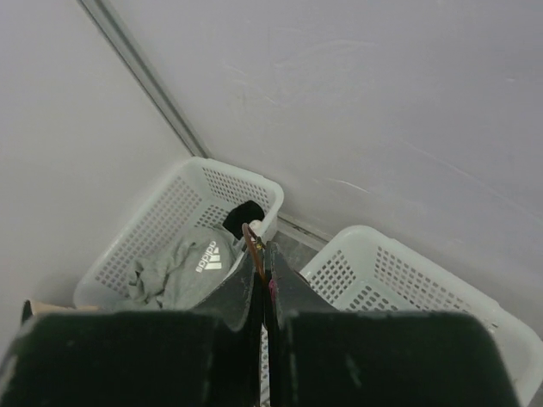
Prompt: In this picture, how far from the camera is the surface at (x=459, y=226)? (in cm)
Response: 37.5

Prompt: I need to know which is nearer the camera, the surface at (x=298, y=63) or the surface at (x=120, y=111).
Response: surface at (x=298, y=63)

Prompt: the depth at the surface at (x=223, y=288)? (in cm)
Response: 9.4

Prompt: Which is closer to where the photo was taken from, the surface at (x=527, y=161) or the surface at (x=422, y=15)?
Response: surface at (x=422, y=15)

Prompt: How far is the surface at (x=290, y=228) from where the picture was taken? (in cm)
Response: 65.4

